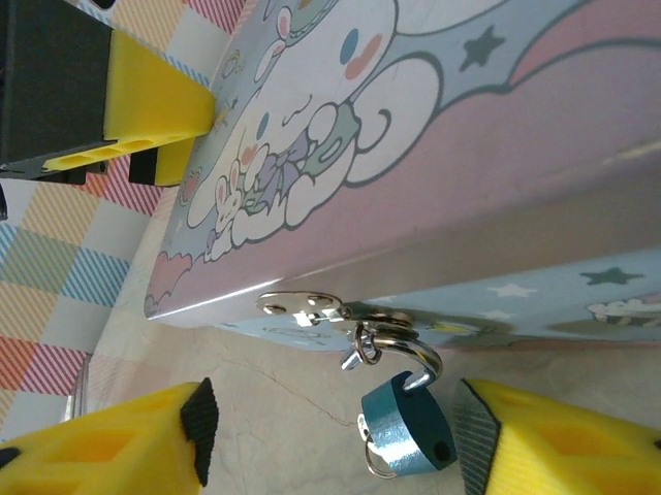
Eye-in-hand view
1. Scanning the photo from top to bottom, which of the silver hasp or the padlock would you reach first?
the silver hasp
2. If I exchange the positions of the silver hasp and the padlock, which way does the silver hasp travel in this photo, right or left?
right
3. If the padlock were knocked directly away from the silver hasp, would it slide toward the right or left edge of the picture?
right
